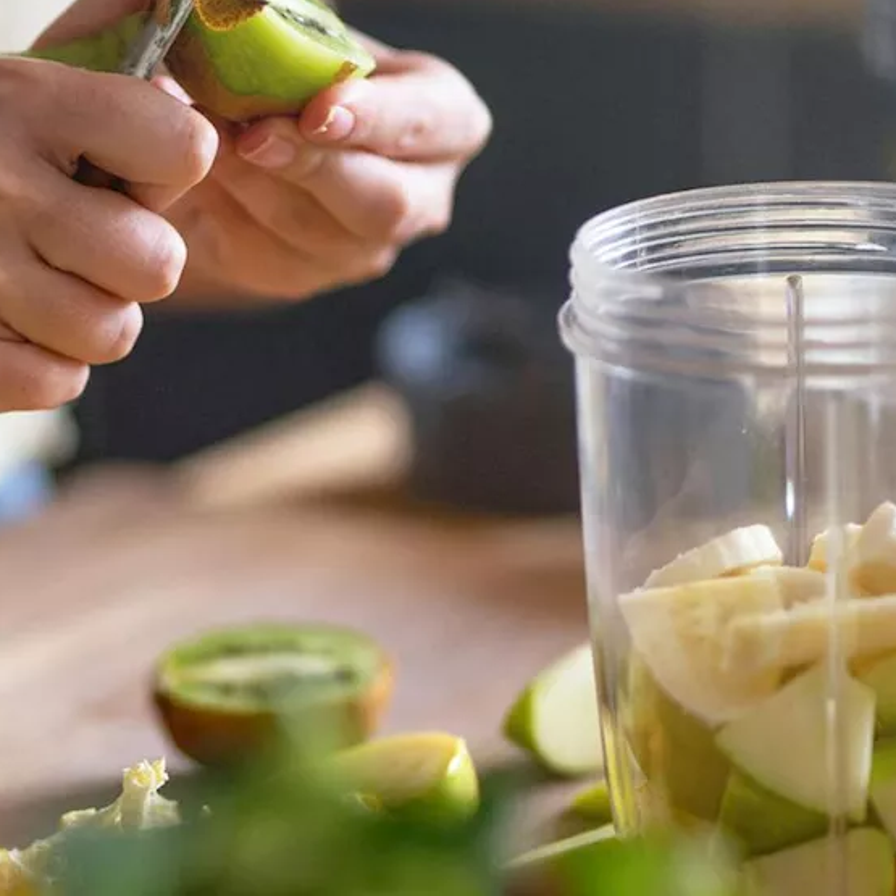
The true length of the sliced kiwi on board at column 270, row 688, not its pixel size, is 2 in.
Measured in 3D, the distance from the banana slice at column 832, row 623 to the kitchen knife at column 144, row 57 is 7 in.
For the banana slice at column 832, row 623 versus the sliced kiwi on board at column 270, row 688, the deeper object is the sliced kiwi on board.
